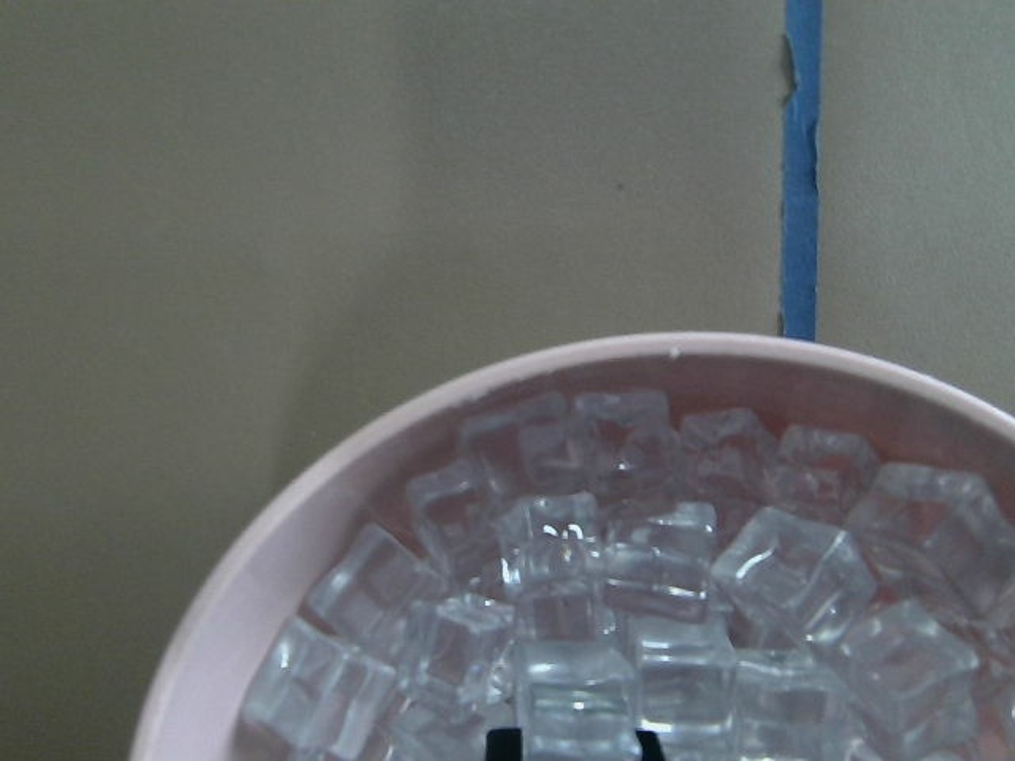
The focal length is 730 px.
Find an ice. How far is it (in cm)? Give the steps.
Position in the image: (790, 571)
Edge pixels: (756, 620), (839, 530)
Span in the image = √((839 - 756)² + (620 - 530)²) = 122 px
Real span ≈ 2.7 cm
Distance from the camera = focal length × real span / span in the image = 730 × 2.7 / 122 = 16.2 cm
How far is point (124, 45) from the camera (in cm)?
21.6
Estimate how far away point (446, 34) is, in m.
0.21
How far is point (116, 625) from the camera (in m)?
0.23
